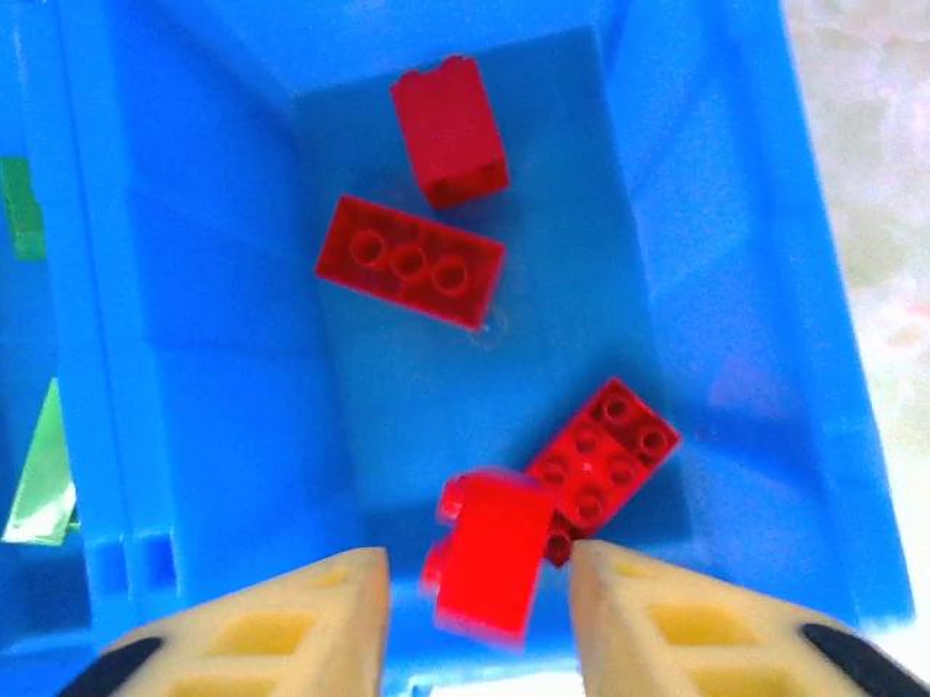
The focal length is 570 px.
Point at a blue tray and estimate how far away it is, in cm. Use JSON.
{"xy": [269, 420], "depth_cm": 16.8}
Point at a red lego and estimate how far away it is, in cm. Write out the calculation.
Location: (438, 269)
Edges: (328, 233), (492, 288)
Apparent span = √((492 - 328)² + (288 - 233)²) = 173 px
Actual span ≈ 6.4 cm
Depth = focal length · actual span / apparent span = 570 · 6.4 / 173 = 21.1 cm
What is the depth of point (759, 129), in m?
0.11
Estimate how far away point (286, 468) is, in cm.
17.4
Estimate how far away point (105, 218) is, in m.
0.12
